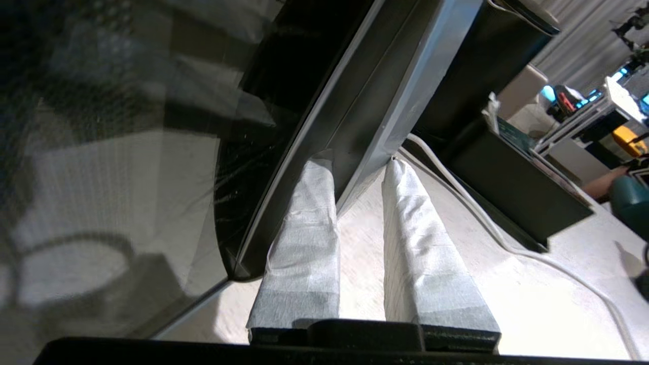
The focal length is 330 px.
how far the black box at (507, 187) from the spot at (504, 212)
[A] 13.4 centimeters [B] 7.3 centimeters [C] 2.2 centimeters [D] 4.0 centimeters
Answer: [D]
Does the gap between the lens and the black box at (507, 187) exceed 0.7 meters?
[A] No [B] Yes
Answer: [A]
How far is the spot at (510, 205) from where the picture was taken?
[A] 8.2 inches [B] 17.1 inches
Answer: [B]
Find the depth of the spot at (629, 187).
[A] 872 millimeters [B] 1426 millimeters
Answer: [B]
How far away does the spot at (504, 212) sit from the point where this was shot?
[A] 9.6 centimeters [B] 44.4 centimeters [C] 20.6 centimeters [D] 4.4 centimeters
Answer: [B]
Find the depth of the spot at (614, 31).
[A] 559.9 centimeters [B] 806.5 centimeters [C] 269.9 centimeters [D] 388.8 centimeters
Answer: [C]
